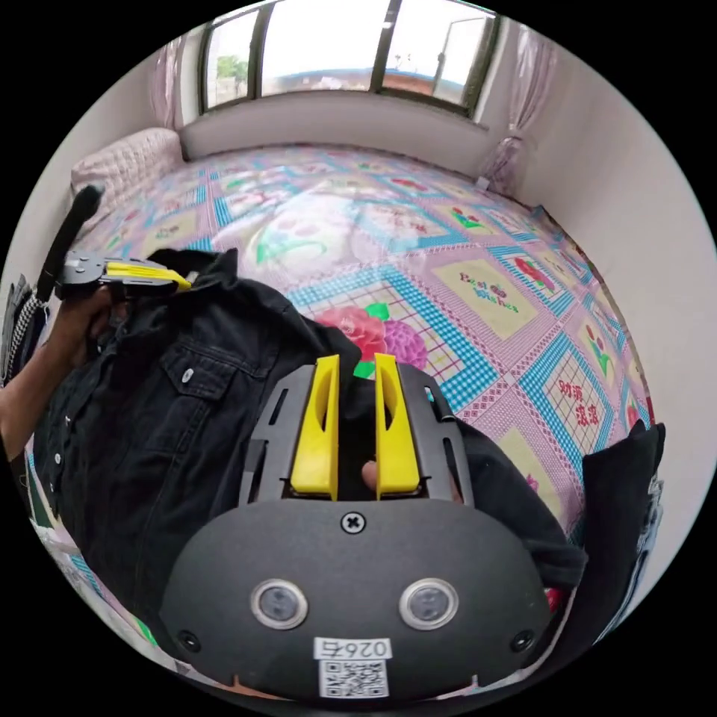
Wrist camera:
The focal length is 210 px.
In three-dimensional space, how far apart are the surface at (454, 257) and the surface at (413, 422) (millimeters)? Best guess: 411 mm.
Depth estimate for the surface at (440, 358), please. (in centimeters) About 25.2 cm.
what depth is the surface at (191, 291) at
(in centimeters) Depth: 20.7 cm.
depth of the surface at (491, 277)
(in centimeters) Looks like 35.7 cm.
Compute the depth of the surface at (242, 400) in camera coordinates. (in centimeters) It's roughly 18.0 cm from the lens.
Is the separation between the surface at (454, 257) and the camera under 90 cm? yes
